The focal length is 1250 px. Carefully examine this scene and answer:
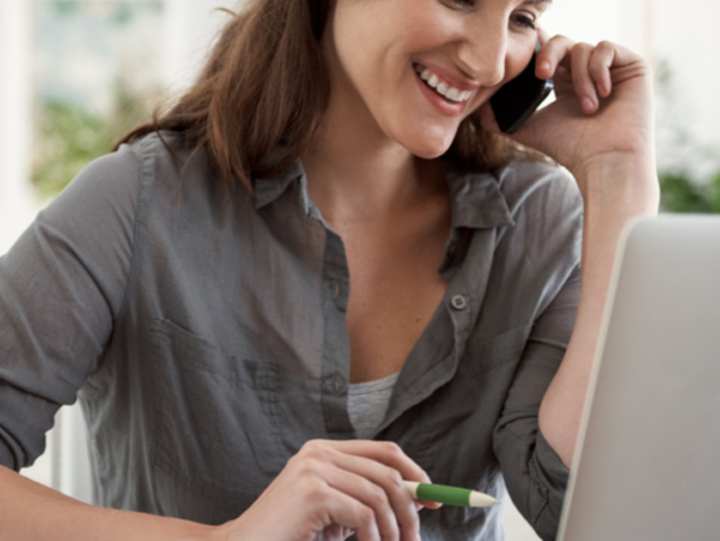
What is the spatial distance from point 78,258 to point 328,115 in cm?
34

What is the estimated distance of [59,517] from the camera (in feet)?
2.90

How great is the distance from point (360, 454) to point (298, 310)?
0.41 m

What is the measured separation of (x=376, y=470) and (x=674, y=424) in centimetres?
24

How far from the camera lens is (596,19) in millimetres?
4299

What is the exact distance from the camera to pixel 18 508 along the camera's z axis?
2.94ft

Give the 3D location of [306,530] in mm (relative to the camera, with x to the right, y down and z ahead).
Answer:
(-35, 172, 827)

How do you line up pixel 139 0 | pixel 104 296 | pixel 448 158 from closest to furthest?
pixel 104 296, pixel 448 158, pixel 139 0

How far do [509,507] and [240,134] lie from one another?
672 millimetres

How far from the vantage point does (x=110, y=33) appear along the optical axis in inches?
233

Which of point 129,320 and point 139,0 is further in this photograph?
point 139,0

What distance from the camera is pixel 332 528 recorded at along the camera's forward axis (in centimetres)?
86

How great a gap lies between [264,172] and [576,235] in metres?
0.36

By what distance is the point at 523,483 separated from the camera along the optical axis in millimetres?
1206

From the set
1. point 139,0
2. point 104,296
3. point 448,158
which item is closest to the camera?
point 104,296

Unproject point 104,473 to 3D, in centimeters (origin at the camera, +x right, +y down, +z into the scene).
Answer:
(-28, 22, 137)

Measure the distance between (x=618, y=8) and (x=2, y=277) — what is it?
356 centimetres

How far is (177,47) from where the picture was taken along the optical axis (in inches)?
177

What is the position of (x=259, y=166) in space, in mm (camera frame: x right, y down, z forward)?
(-104, -107, 1279)

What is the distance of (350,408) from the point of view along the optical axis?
127 cm

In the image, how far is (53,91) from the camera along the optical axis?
5756 millimetres

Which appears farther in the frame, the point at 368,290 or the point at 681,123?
the point at 681,123
